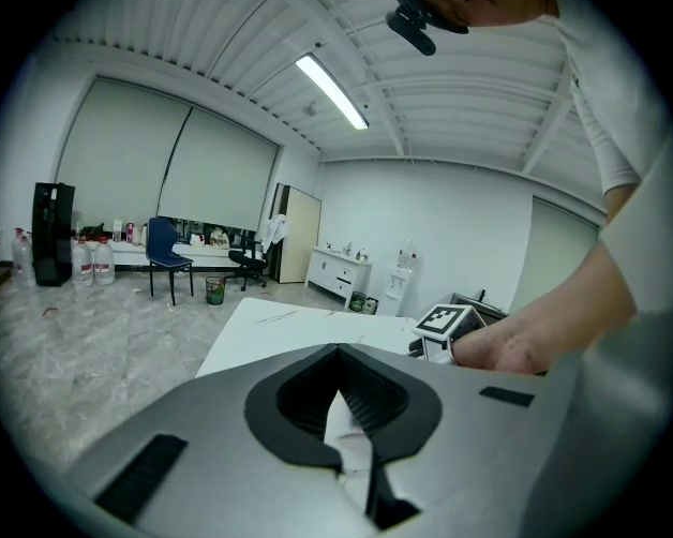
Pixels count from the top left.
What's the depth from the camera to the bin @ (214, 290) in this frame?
1.60 m.
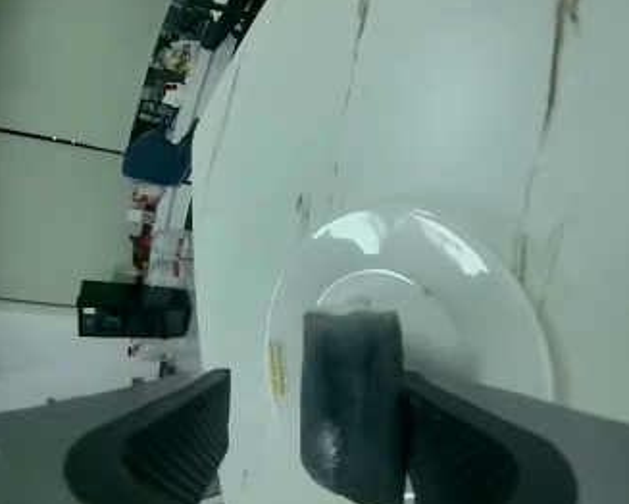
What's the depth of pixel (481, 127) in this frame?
0.10 m.
